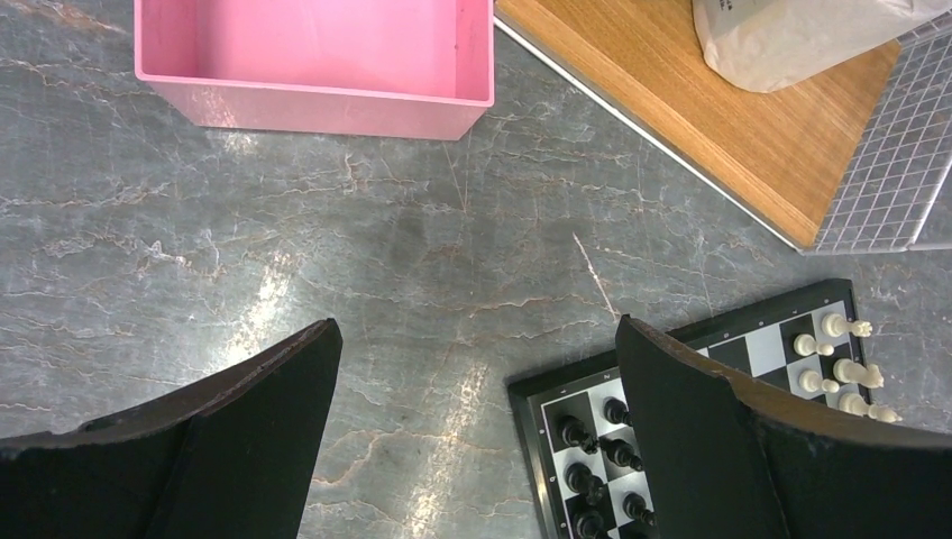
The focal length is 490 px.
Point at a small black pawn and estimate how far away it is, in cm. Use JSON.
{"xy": [573, 432], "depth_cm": 29.9}
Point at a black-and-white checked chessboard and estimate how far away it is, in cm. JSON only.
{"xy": [744, 337], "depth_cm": 34.4}
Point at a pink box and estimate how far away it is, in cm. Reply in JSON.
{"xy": [319, 66], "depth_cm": 27.7}
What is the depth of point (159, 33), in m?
0.21
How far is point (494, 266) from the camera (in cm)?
30.9
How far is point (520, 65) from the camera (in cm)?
31.3
